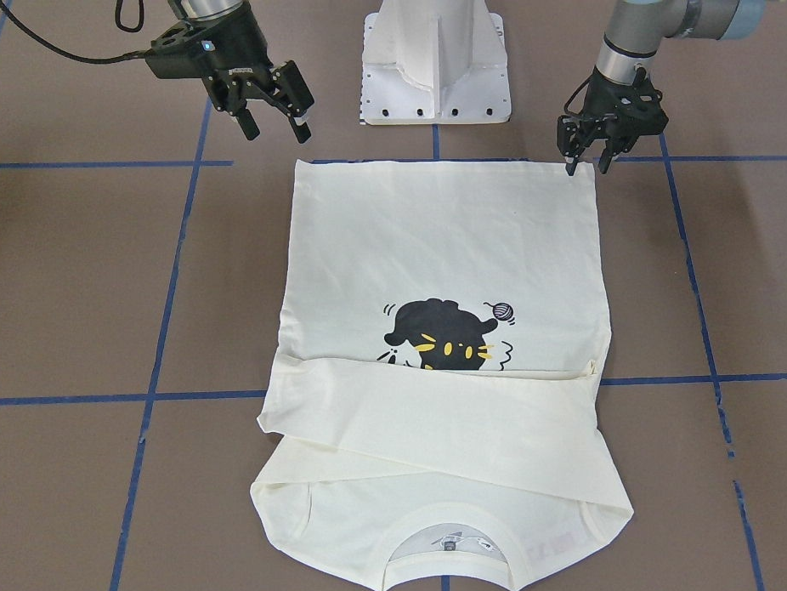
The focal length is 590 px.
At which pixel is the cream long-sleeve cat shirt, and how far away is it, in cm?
(436, 413), 81.2 cm
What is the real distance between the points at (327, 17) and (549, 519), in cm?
98.7
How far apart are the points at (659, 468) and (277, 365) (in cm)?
54.5
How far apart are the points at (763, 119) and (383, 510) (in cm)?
93.4
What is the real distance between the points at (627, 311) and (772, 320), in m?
0.225
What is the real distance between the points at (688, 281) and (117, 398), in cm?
85.4
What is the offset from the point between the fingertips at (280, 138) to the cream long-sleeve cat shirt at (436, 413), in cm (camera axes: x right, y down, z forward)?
21.4, 37.9, 0.9
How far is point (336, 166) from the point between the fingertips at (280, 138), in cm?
18.5
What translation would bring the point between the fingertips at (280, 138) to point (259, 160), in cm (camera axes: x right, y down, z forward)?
-9.4, -1.5, 17.6
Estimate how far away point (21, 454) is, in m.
0.777
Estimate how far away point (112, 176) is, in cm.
96.4
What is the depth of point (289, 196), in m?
0.958
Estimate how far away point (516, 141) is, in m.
1.021
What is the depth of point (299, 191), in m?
0.949
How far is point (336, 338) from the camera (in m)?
0.849
